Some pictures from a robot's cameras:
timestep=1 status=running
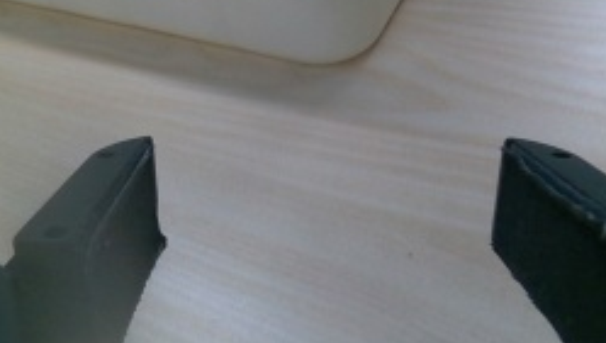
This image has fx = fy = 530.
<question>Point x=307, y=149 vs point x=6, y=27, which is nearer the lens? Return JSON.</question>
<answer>{"value": "point x=307, y=149"}</answer>
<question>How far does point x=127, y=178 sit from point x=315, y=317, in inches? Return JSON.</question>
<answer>{"value_in": 3.2}</answer>
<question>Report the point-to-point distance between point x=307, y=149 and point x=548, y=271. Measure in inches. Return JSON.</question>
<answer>{"value_in": 4.3}</answer>
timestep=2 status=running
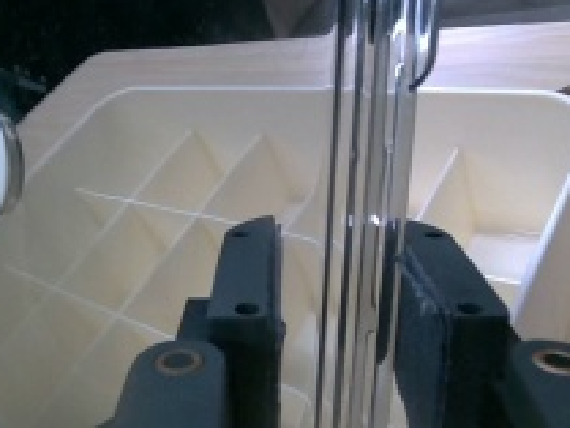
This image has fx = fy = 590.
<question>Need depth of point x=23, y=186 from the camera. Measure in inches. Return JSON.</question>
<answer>{"value_in": 8.4}</answer>
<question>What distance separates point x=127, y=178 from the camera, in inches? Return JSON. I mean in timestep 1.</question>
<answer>{"value_in": 3.4}</answer>
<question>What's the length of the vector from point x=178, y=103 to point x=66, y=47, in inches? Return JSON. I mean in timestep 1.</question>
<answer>{"value_in": 3.2}</answer>
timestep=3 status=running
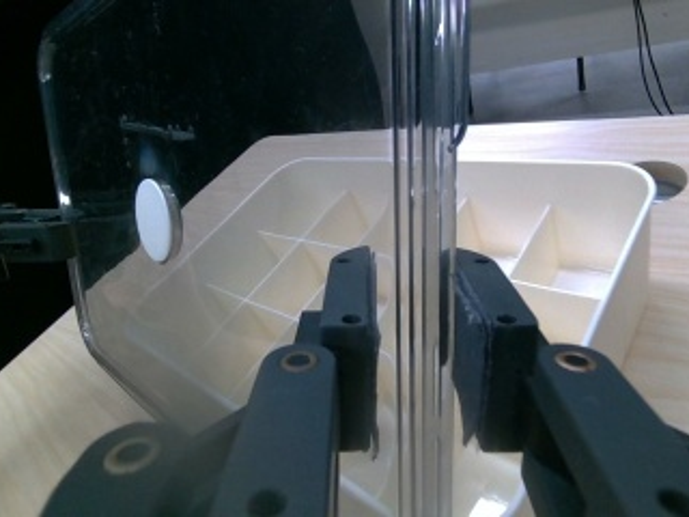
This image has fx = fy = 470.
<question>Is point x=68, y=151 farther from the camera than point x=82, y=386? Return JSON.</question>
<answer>{"value": false}</answer>
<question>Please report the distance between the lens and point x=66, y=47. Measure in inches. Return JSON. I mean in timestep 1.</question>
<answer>{"value_in": 9.8}</answer>
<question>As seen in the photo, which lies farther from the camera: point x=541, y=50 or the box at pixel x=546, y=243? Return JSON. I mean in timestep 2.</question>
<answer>{"value": "point x=541, y=50"}</answer>
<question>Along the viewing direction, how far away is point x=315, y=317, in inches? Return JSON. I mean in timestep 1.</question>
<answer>{"value_in": 5.9}</answer>
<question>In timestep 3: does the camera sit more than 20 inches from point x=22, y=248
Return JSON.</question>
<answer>{"value": false}</answer>
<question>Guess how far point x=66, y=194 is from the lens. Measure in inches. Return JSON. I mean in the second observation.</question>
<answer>{"value_in": 7.9}</answer>
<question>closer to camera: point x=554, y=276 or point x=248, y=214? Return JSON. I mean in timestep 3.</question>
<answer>{"value": "point x=248, y=214"}</answer>
